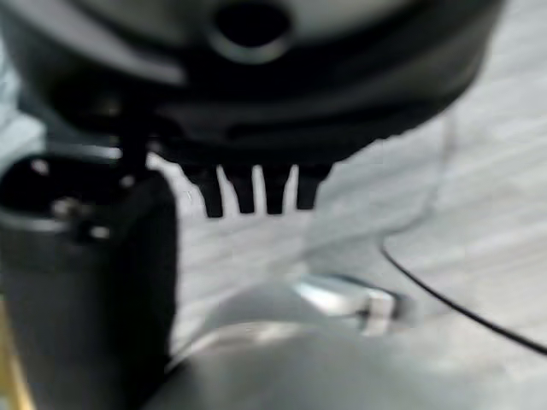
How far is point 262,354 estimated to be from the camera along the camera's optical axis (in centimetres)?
10.2

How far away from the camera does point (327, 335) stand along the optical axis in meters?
0.124

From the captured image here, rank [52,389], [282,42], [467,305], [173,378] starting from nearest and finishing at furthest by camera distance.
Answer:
[282,42] → [52,389] → [173,378] → [467,305]

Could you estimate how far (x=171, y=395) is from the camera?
0.274ft

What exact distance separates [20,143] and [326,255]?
1.008 metres

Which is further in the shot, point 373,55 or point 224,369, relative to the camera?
point 224,369

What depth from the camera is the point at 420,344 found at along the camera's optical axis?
1.640 feet

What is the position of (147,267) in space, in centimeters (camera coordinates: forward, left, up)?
(7.3, 3.6, -1.6)

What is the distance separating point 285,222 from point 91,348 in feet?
1.724

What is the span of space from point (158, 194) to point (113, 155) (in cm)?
1.5

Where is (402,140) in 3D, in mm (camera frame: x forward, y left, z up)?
(545, -271, 149)

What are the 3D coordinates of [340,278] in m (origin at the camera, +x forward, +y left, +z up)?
(0.547, -0.141, -0.145)

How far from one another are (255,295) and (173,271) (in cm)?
11.5

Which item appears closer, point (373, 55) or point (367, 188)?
point (373, 55)

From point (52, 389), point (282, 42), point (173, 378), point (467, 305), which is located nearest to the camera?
point (282, 42)

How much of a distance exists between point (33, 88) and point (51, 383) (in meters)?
0.075

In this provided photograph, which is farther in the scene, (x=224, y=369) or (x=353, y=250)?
(x=353, y=250)

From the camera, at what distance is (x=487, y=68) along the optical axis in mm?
518

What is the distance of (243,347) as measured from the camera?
0.350 ft

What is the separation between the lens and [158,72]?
0.045 meters

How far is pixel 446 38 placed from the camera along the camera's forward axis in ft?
0.141

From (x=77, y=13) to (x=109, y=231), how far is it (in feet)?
0.134

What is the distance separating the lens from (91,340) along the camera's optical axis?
6.6cm
